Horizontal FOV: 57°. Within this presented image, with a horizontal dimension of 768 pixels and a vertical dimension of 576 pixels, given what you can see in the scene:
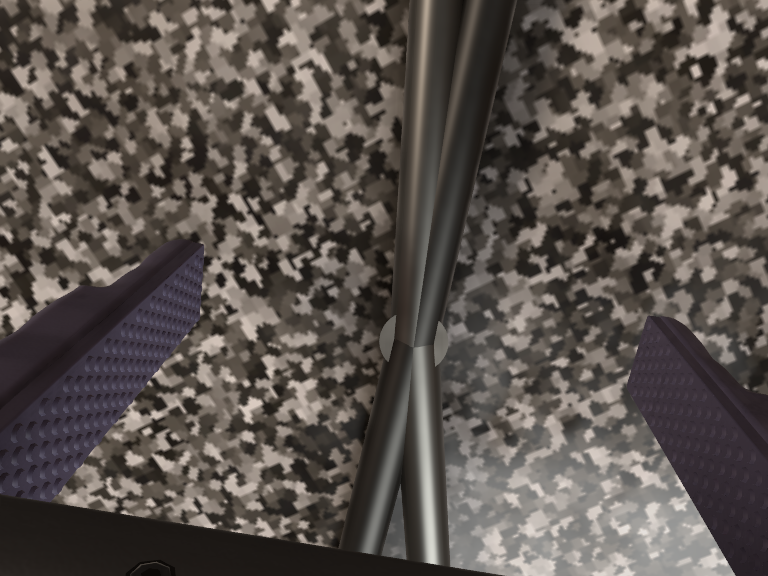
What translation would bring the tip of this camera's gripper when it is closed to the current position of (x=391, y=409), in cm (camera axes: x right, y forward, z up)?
(-0.8, 2.3, -3.1)

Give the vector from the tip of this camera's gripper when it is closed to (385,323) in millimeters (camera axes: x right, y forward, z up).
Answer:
(-10, 33, -4)

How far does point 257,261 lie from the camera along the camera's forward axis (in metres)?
0.236

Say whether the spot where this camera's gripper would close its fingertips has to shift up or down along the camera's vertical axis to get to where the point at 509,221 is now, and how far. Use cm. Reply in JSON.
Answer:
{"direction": "up", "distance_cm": 3.0}

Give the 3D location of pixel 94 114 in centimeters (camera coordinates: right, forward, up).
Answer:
(-9.2, 22.3, 5.5)

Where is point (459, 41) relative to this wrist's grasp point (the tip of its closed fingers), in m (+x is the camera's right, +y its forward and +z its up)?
(0.010, -0.013, 0.076)

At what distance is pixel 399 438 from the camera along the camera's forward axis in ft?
0.771

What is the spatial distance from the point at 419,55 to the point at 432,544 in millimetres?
164

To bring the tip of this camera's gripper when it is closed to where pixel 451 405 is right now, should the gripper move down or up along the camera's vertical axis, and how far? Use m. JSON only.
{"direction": "down", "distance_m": 0.033}

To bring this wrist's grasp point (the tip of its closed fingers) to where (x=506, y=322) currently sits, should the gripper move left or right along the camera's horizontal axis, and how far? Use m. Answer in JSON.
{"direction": "right", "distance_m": 0.031}

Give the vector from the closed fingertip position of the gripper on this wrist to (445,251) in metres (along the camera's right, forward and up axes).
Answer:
(0.008, 0.005, 0.019)

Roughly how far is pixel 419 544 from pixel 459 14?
6.90 inches

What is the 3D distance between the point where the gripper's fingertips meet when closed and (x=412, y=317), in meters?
0.011

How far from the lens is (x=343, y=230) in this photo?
0.231 meters

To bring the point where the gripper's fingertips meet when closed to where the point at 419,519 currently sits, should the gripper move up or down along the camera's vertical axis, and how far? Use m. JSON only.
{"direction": "down", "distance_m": 0.072}

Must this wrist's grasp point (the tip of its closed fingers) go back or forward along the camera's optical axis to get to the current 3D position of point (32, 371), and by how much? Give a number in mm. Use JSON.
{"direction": "back", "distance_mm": 87}

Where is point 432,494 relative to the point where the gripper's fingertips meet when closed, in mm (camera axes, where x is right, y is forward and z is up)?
(6, 34, -62)

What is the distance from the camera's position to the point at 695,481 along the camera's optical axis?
15.8 cm

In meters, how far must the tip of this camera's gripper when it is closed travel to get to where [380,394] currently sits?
0.038
